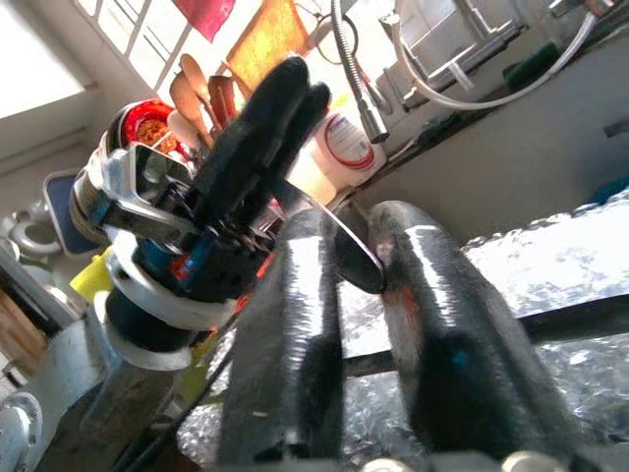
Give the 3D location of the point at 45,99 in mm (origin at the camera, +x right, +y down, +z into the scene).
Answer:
(-565, -267, 825)

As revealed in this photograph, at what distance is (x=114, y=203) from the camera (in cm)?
15.8

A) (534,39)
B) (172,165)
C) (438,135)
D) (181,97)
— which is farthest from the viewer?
(181,97)

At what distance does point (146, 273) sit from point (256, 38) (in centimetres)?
61.4

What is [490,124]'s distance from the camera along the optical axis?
0.529 meters

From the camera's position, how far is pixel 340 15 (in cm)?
47.3

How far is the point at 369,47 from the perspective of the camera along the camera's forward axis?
2.111ft

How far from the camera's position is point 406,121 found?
2.197ft

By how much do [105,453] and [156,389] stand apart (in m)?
0.047

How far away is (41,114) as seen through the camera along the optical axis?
83.7cm

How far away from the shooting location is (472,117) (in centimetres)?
53.9

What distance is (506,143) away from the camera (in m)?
0.531

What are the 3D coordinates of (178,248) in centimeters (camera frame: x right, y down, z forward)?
(-5.8, 1.0, 17.0)

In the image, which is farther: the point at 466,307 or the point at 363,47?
the point at 363,47

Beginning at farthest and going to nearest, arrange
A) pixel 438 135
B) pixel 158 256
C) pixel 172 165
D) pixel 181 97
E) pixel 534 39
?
pixel 181 97 > pixel 438 135 > pixel 534 39 > pixel 172 165 > pixel 158 256

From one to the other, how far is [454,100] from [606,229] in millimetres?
458

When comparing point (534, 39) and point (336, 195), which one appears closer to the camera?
point (534, 39)

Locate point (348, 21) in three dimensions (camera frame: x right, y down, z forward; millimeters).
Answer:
(58, -329, 627)

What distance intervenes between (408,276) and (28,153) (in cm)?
107.9

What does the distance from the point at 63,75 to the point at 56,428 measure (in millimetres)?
916

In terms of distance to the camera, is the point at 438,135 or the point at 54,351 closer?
the point at 54,351

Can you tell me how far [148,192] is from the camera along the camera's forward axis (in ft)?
0.703

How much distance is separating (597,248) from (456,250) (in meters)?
0.070
